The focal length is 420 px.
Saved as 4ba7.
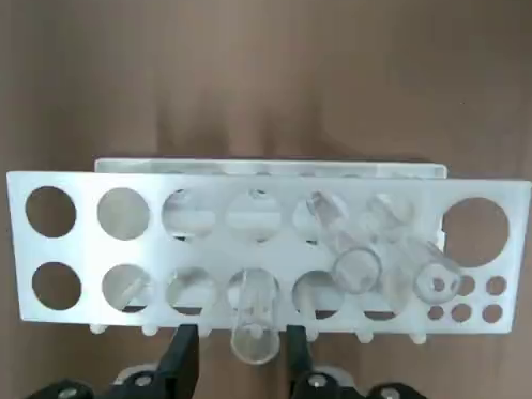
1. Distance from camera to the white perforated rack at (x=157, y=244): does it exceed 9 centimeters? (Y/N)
Y.
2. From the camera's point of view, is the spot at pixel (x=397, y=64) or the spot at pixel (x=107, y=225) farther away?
Probably the spot at pixel (x=397, y=64).
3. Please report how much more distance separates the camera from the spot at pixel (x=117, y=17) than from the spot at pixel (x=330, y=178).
By about 8.4 centimeters.
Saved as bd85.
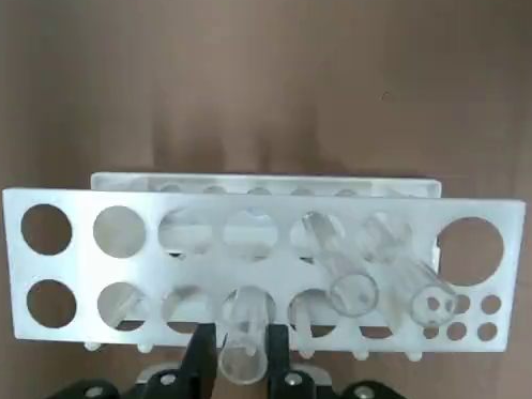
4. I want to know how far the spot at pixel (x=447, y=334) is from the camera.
I'd estimate 18.5 centimeters.
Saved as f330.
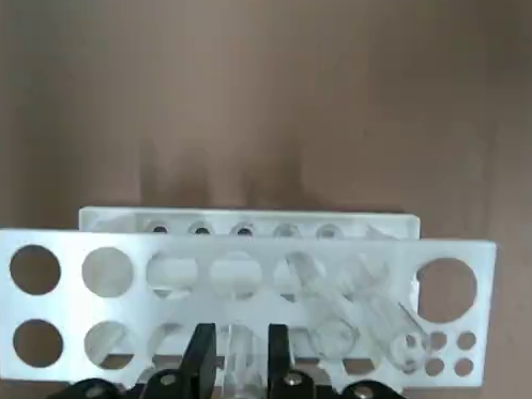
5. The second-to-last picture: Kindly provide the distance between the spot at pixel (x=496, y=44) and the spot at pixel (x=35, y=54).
Close to 28.5 centimeters.
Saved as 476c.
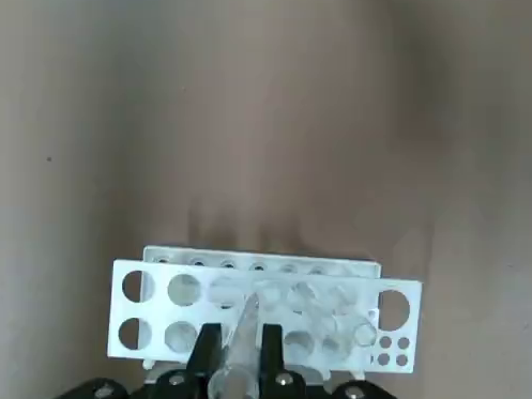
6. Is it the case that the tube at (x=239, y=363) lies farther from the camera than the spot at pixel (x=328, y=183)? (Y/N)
N.
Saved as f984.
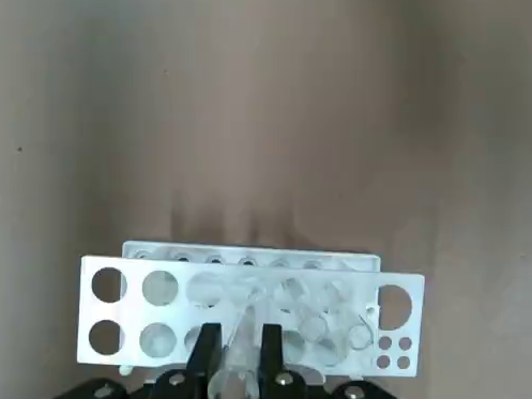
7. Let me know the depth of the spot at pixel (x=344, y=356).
It's about 26.8 centimeters away.
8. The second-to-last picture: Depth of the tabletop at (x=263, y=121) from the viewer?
Estimated at 39.1 centimeters.
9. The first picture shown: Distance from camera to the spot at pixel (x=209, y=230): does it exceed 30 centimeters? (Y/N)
N.
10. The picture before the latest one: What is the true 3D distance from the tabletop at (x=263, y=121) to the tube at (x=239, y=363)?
I'd say 28.7 centimeters.
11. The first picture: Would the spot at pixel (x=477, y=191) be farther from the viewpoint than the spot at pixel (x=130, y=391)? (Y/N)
Y.
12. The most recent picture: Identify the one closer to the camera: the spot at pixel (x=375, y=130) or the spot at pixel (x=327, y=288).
Closer: the spot at pixel (x=327, y=288)
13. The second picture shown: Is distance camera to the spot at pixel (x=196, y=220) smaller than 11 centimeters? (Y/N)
N.
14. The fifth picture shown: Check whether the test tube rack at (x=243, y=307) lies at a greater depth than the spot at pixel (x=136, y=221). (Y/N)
N.
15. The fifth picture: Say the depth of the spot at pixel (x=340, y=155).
Around 36.5 centimeters.
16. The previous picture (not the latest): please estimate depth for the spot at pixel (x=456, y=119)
40.2 centimeters from the camera.
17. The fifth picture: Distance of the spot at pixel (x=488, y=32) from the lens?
It's roughly 37.0 centimeters from the lens.
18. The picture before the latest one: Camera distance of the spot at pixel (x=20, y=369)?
It's 37.8 centimeters away.
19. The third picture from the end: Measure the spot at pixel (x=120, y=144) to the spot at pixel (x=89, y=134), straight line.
2.1 centimeters or so.
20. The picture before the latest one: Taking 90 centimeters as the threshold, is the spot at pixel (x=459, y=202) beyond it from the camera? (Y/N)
N.
